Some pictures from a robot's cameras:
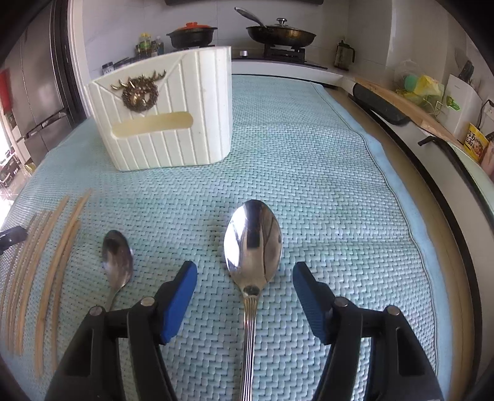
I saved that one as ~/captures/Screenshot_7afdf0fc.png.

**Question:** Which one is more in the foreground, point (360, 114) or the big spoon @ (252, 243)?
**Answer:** the big spoon @ (252, 243)

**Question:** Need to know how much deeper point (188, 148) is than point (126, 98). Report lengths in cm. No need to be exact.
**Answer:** 6 centimeters

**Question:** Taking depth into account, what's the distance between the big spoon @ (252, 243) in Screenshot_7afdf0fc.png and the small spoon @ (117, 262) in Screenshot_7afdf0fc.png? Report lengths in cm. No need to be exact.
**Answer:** 10 centimeters

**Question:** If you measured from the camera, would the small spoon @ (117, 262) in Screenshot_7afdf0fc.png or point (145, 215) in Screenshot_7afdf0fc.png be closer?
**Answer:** the small spoon @ (117, 262) in Screenshot_7afdf0fc.png

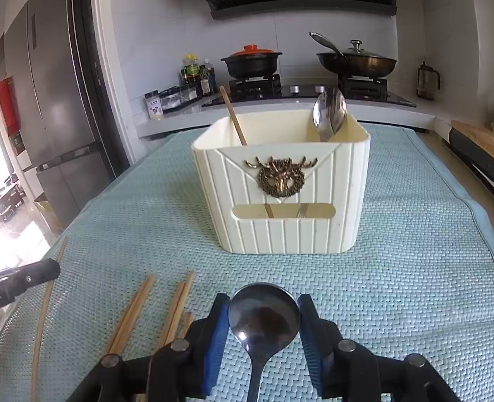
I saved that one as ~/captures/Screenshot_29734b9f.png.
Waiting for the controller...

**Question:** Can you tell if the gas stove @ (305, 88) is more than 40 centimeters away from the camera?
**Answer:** yes

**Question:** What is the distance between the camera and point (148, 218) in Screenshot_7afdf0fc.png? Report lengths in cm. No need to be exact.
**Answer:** 16 centimeters

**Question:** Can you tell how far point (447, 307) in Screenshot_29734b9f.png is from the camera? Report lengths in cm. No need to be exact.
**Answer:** 15 centimeters

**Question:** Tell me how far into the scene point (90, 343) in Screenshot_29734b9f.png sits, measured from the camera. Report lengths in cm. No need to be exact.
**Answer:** 18 centimeters

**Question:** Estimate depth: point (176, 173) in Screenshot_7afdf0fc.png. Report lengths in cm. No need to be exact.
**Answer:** 19 centimeters

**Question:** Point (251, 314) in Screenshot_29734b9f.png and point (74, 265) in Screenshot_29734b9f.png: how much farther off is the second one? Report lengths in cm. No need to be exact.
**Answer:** 19 centimeters

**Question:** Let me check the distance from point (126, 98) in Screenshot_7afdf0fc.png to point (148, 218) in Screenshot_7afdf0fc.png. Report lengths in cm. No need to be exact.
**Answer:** 12 centimeters

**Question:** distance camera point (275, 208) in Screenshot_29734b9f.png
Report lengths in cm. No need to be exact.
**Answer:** 22 centimeters

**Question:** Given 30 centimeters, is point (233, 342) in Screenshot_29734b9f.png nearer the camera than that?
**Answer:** yes

